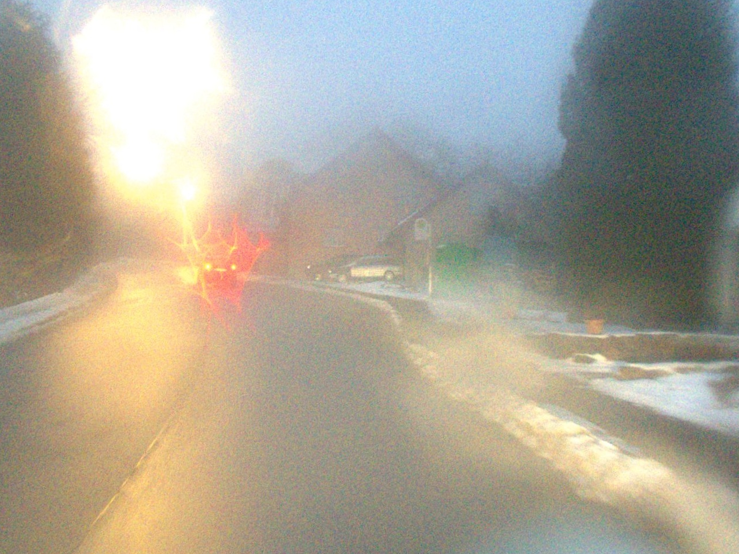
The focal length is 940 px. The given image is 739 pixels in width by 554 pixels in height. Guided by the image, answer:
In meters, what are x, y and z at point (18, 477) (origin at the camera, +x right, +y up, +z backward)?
(-2.51, -1.37, -6.65)

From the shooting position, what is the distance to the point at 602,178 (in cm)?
2211

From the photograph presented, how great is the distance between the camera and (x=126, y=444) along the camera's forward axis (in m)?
7.97

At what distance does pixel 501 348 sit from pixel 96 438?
9.86 m

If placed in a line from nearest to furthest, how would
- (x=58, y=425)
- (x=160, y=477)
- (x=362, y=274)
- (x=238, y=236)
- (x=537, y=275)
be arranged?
(x=160, y=477), (x=58, y=425), (x=537, y=275), (x=362, y=274), (x=238, y=236)

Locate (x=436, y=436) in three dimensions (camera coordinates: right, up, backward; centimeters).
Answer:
(60, -138, -851)

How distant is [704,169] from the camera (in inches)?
831

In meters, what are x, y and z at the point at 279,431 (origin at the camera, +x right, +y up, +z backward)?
(-0.82, -1.35, -8.57)

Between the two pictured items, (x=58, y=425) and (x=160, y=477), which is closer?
(x=160, y=477)

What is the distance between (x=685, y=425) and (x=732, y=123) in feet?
44.9

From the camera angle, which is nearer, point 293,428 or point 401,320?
point 293,428

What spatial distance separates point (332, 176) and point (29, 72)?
87.4 ft

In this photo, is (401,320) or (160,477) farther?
(401,320)

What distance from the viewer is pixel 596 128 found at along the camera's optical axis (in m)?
22.2

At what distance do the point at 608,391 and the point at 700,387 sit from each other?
108cm

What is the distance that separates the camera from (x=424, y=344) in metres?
16.3

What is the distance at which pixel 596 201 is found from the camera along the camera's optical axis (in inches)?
877

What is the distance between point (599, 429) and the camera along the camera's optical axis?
856cm

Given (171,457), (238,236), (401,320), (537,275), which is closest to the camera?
(171,457)

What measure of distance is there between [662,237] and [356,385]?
12.4 meters

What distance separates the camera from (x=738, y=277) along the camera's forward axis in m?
21.5

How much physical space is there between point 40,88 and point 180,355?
912 inches

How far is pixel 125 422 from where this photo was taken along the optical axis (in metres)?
9.10
